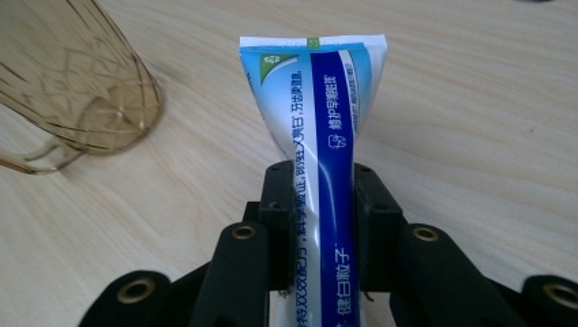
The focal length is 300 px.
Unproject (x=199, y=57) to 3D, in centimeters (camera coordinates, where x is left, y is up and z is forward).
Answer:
(7.0, 8.3, 23.2)

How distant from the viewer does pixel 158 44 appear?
0.251 metres

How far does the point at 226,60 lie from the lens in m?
0.225

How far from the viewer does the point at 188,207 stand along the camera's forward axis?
0.169m

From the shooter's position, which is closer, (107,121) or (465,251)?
(465,251)

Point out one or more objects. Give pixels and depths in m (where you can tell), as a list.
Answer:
- toothpaste tube [321, 111]: 0.089 m
- glass [74, 82]

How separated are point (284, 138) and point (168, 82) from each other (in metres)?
0.169

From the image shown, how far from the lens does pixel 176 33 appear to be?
0.834 feet

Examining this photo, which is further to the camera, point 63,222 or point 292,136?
point 63,222

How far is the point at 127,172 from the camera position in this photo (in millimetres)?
189

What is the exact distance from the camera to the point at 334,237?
0.269 feet

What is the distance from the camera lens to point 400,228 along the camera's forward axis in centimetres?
7.2

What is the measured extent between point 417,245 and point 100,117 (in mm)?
183

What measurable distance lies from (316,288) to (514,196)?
0.393 ft

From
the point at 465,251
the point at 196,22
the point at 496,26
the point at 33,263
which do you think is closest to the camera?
the point at 465,251

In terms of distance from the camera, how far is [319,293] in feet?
0.260

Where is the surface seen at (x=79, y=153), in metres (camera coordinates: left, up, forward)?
(0.138, 0.007, 0.194)

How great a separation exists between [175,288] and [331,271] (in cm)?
4.0
